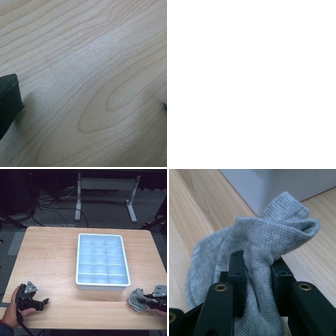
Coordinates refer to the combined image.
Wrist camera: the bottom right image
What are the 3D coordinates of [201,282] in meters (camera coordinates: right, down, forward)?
(-0.038, 0.023, 0.111)

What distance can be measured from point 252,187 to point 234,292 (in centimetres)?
11.2

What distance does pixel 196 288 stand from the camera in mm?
107

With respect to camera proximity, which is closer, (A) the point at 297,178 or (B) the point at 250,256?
(B) the point at 250,256

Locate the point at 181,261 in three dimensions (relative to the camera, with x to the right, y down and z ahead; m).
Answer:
(-0.067, 0.008, 0.139)

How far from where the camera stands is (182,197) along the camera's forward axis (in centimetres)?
17.7

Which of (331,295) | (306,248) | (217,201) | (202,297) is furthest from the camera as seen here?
(217,201)

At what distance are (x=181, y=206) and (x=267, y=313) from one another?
15.5cm

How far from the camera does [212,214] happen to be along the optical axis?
16.8 centimetres

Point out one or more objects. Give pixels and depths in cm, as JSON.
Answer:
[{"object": "grey sock", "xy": [261, 249], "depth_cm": 8.1}]

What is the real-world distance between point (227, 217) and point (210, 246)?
0.061 meters

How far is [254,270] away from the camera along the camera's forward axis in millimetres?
81

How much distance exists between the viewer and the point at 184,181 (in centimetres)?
18.9

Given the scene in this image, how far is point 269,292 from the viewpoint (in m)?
0.078

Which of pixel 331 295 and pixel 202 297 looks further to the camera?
pixel 331 295

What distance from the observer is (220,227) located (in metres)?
0.161

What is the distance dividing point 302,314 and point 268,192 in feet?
0.363

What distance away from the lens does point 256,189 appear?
143 mm
